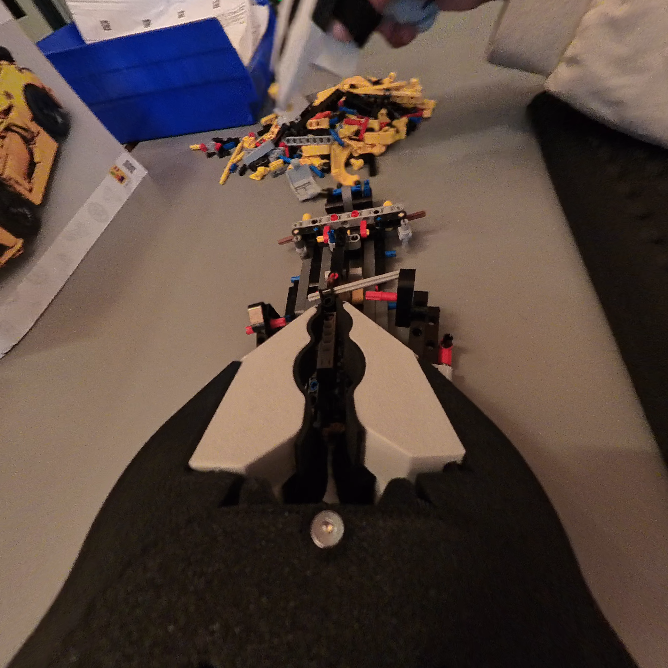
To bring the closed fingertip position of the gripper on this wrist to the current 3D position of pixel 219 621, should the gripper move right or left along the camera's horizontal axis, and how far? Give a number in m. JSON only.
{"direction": "left", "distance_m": 0.016}

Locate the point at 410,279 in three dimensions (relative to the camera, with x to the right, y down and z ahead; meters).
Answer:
(0.039, -0.028, 0.144)

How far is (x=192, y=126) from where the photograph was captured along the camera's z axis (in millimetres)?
387

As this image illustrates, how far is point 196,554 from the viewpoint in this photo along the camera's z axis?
0.152 ft

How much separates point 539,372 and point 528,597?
0.487 ft

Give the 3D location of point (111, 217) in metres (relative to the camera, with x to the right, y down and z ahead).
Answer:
(-0.247, -0.129, 0.312)

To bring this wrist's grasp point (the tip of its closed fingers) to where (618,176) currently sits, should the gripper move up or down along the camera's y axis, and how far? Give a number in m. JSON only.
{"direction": "up", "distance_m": 0.099}

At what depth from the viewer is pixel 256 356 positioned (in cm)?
9.8

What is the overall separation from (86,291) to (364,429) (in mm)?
307

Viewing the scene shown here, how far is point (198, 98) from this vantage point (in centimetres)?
35.5

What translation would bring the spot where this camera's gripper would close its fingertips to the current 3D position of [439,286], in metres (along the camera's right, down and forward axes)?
(0.076, -0.020, 0.049)

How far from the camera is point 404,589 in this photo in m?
0.043

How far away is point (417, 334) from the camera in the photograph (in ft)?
0.503

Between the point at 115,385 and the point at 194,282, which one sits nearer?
the point at 115,385

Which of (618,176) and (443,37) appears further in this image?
(443,37)

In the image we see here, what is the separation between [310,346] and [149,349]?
0.559 ft

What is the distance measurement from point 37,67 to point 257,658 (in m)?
0.451

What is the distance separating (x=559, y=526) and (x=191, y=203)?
0.368m

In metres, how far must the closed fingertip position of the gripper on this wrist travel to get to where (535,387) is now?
0.121

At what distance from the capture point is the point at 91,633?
39 mm

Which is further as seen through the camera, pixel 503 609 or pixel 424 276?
pixel 424 276

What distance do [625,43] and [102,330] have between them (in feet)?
1.331

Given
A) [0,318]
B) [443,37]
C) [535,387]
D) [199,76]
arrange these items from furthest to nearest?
1. [443,37]
2. [199,76]
3. [0,318]
4. [535,387]

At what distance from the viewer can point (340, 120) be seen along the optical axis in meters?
0.305

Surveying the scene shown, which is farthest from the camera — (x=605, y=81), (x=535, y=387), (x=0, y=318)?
(x=0, y=318)

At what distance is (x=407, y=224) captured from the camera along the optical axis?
0.201 metres

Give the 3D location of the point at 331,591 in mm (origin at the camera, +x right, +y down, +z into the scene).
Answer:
(0, 39, 43)
